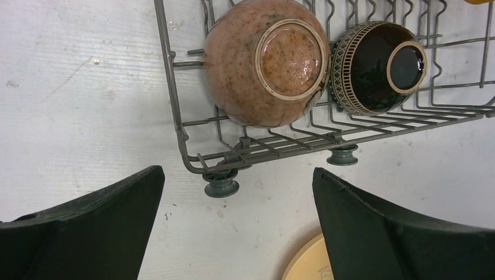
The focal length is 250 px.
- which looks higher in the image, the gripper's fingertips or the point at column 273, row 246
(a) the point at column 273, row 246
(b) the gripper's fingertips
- (b) the gripper's fingertips
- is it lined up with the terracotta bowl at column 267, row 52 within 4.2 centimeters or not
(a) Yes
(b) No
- (a) Yes
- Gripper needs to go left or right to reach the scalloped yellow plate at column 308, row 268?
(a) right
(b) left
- (a) right
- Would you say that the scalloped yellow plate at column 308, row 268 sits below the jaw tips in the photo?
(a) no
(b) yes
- (b) yes
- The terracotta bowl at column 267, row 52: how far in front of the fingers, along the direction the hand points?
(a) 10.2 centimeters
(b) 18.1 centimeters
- (a) 10.2 centimeters
